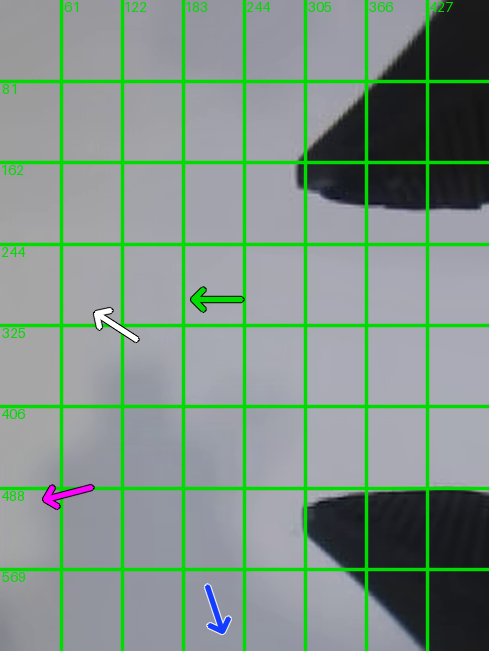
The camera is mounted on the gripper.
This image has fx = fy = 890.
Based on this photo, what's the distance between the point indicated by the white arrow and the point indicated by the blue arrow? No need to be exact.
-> 5 in
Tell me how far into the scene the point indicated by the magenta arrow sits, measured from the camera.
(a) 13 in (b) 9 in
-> a
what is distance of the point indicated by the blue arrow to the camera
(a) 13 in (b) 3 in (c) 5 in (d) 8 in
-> a
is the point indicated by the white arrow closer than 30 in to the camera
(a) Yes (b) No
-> a
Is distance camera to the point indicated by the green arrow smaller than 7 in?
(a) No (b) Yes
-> a
